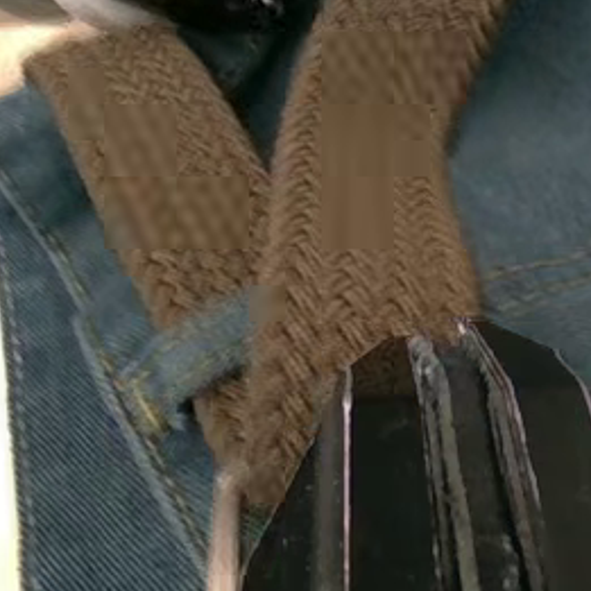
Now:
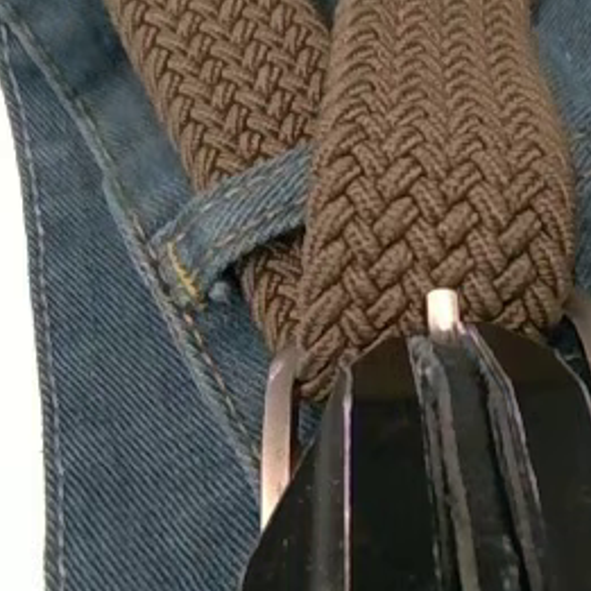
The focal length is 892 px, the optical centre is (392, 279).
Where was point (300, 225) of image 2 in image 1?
[247, 362]
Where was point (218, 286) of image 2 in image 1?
[177, 417]
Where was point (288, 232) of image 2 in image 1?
[237, 369]
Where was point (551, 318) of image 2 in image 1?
hidden
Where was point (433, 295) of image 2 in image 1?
hidden
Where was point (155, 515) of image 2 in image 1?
out of view
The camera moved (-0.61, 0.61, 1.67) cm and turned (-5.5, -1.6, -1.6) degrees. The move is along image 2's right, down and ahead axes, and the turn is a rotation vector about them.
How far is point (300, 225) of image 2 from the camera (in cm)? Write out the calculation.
Match in image 1: (247, 362)
Lens distortion: small
Without the rotation = (247, 362) rotated by (5.5, 1.6, 1.6) degrees = (272, 272)
Shift in y = 272 - 225 = 47 px
Pixels from centre = 272 - 279 = -7 px
Depth = (focal length * move down - pixels from centre * move ahead) / shift = (892 * 0.61 - (-7) * 1.67) / 47 = (544.12 - (-11.69)) / 47 = 555.81 / 47 = 11.8 cm
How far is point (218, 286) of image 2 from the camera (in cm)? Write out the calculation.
Match in image 1: (177, 417)
Lens distortion: small
Without the rotation = (177, 417) rotated by (5.5, 1.6, 1.6) degrees = (203, 324)
Shift in y = 324 - 286 = 38 px
Pixels from centre = 324 - 279 = 45 px
Depth = (focal length * move down - pixels from centre * move ahead) / shift = (892 * 0.61 - 45 * 1.67) / 38 = (544.12 - 75.15) / 38 = 468.97 / 38 = 12.3 cm
